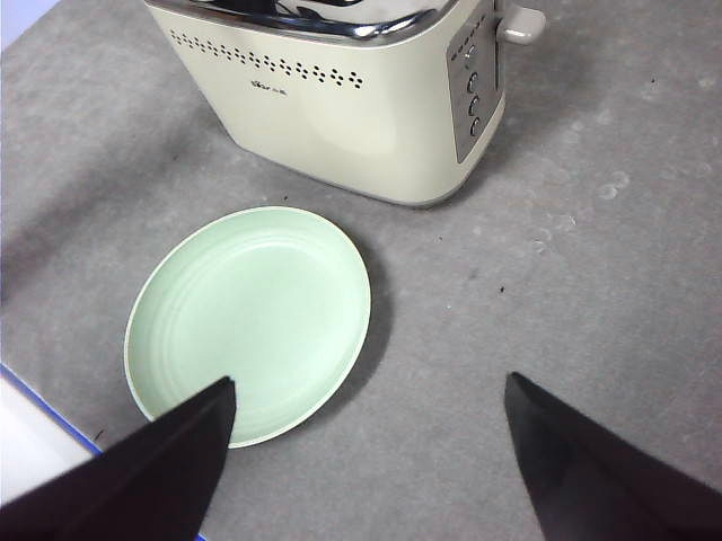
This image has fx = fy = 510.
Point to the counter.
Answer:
(x=609, y=227)
